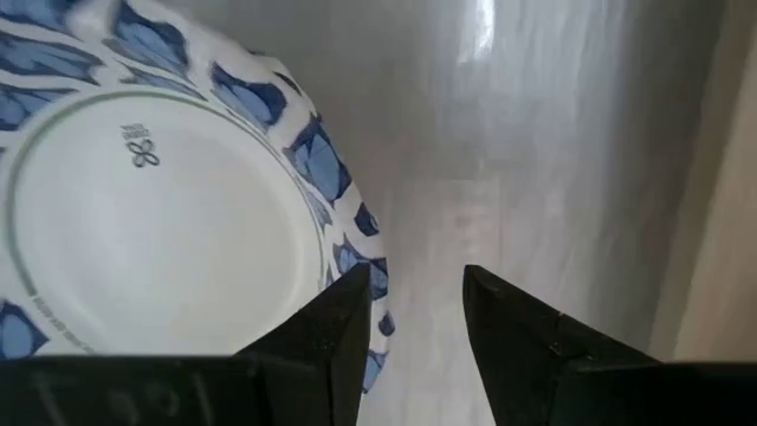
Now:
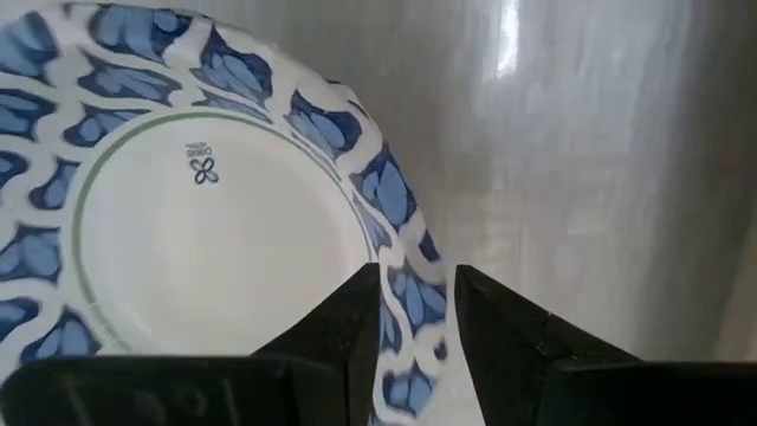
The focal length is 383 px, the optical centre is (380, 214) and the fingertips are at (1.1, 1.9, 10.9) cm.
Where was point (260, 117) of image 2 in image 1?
[193, 94]
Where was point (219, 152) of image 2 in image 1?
[157, 133]
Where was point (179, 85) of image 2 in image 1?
[99, 61]
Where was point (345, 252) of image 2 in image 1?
[292, 232]
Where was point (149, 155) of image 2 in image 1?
[82, 138]
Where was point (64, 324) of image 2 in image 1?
[4, 318]
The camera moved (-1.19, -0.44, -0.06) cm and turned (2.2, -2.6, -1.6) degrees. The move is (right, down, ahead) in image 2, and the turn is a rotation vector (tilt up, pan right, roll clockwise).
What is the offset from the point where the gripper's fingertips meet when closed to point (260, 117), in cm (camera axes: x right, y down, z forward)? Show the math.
Same point in image 1: (193, 94)
Lens distortion: small
Without the rotation = (193, 94) rotated by (-2.2, 2.6, 1.6) degrees = (219, 107)
Shift in x = 219 − 260 = -41 px
Pixels from centre = 219 − 380 = -161 px
Depth = (focal length × move right − pixels from centre × move ahead) / shift = (383 × (-1.19) − (-161) × (-0.06)) / (-41) = (-455.77 − 9.66) / (-41) = -465.43 / (-41) = 11.4 cm
Right of the camera = (x − centre x) × depth / focal length = (260 − 380) × 11.4 / 383 = -3.6 cm
Down from the camera = (y − centre y) × depth / focal length = (117 − 214) × 11.4 / 383 = -2.9 cm
Offset = (right, down, depth) − fingertips = (-3.6, -2.9, 11.4) − (1.1, 1.9, 10.9) = (-4.7, -4.8, 0.5) cm
Between the fingers? no
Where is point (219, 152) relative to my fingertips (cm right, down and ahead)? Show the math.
Same point in image 1: (157, 133)
Lens distortion: small
Without the rotation = (157, 133) rotated by (-2.2, 2.6, 1.6) degrees = (183, 144)
Shift in x = 183 − 219 = -36 px
Pixels from centre = 183 − 380 = -197 px
Depth = (focal length × move right − pixels from centre × move ahead) / shift = (383 × (-1.19) − (-197) × (-0.06)) / (-36) = (-455.77 − 11.82) / (-36) = -467.59 / (-36) = 13.0 cm
Right of the camera = (x − centre x) × depth / focal length = (219 − 380) × 13.0 / 383 = -5.5 cm
Down from the camera = (y − centre y) × depth / focal length = (152 − 214) × 13.0 / 383 = -2.1 cm
Offset = (right, down, depth) − fingertips = (-5.5, -2.1, 13.0) − (1.1, 1.9, 10.9) = (-6.6, -4.0, 2.1) cm
Between the fingers? no
